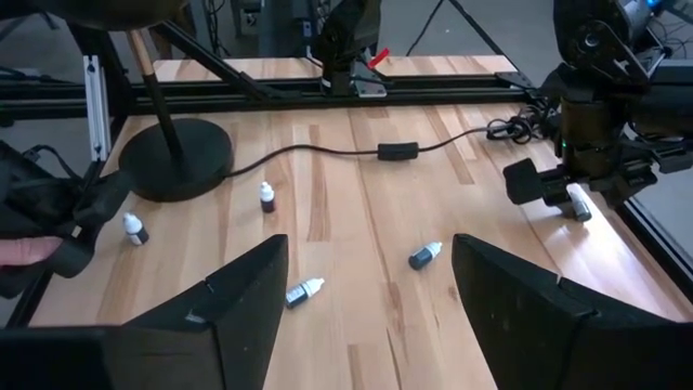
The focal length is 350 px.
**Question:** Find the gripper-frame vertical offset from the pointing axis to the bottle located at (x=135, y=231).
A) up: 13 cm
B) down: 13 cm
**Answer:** B

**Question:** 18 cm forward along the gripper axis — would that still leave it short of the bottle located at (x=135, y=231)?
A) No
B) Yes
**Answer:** B

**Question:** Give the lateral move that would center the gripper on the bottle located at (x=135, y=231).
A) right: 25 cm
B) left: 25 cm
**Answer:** B

